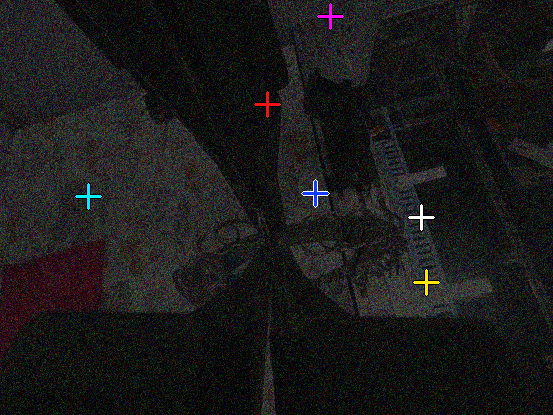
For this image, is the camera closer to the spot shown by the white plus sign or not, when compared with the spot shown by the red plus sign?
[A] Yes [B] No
[B] No
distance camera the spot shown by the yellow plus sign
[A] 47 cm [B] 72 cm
[A] 47 cm
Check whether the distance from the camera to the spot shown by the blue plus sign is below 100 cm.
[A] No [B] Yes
[B] Yes
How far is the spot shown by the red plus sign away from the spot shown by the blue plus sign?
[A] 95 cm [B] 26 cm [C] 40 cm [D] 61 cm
[C] 40 cm
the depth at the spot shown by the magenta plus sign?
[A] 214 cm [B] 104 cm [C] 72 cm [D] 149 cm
[C] 72 cm
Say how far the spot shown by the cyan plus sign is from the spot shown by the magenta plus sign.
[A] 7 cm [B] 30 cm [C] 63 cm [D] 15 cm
[C] 63 cm
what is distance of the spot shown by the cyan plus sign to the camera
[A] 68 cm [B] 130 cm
[A] 68 cm
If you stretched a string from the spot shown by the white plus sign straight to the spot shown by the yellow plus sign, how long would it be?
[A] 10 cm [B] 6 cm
[A] 10 cm
